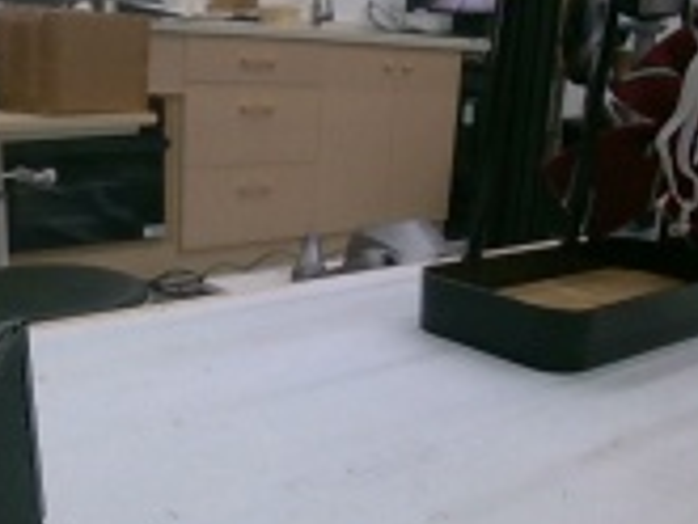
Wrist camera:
The spot at (382, 52) and the spot at (298, 272): which is further from the camera?
spot at (382, 52)
The spot at (234, 78) and the spot at (429, 31): which is further from the camera?
spot at (429, 31)
The spot at (361, 27) and the spot at (48, 437): which is further from the camera?
spot at (361, 27)
The spot at (378, 82) — depth, in cm?
343
Please estimate how far the spot at (361, 27) lies from the spot at (378, 82). I need it in cm.
20
Measure the spot at (382, 52) to the spot at (429, 31), straight line. I need it in cm.
41
Length of the straight line joining the spot at (48, 437) and the spot at (234, 78), in cm?
280
